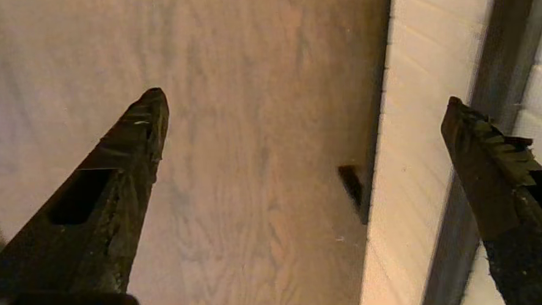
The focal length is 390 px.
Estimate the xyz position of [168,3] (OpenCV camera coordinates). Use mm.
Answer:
(-107, -155, 400)

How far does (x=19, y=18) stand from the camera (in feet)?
1.248

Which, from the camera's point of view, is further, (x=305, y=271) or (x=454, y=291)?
(x=305, y=271)

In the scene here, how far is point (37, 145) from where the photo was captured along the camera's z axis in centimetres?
44.4

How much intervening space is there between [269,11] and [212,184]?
0.234 metres

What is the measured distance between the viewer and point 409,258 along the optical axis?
0.330 meters

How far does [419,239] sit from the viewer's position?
12.01 inches

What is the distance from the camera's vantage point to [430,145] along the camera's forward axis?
26.7 cm

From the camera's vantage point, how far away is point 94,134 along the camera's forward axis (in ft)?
1.491

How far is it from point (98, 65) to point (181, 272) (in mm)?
331

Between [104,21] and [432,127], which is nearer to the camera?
[432,127]

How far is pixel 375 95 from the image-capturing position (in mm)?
502

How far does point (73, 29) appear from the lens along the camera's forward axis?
397 mm

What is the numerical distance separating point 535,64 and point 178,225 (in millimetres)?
475

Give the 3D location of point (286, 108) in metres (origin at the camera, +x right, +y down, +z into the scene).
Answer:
(0.020, -0.055, 0.492)

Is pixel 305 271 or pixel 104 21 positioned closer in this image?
pixel 104 21

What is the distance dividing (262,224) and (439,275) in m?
0.349
